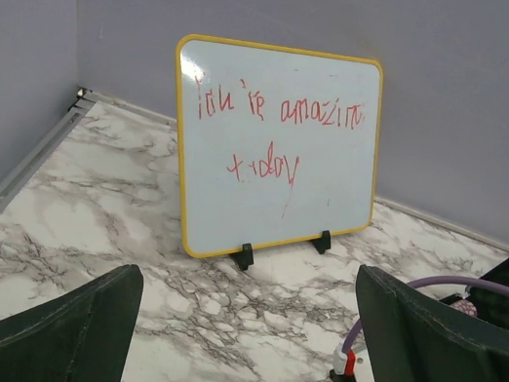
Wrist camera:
The forward offset of the marble from the gripper's fingertips along the approach axis is 8.8 cm.
Centering the tool tip on the marble calls for a sideways translation of 3.8 cm to the left.
